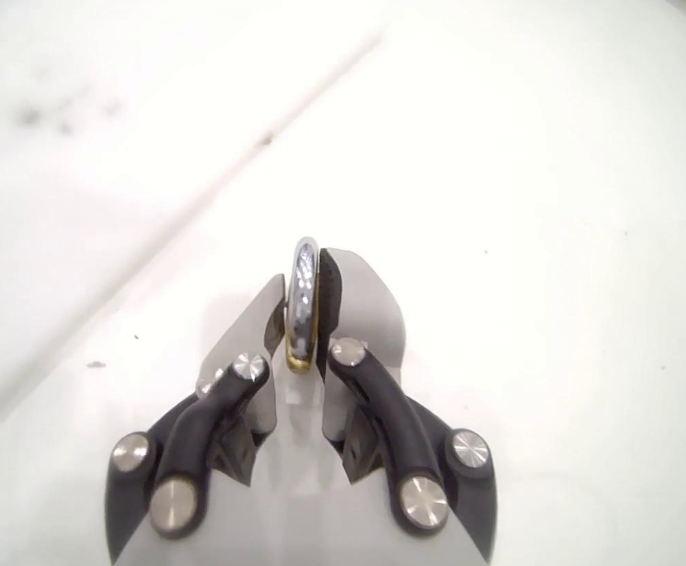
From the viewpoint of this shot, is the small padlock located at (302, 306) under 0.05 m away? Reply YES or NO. NO
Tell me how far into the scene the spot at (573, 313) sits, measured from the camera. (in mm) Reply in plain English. Along the camera's viewing axis, the spot at (573, 313) is 174 mm out.
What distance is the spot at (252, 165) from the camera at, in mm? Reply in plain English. Seen from the camera, the spot at (252, 165) lies at a depth of 172 mm.
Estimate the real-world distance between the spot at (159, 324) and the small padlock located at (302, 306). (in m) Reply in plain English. The estimated distance from the small padlock located at (302, 306) to the spot at (159, 324) is 0.08 m.
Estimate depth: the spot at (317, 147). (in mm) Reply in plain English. Seen from the camera, the spot at (317, 147) lies at a depth of 181 mm.
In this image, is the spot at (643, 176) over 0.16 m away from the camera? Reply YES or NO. YES
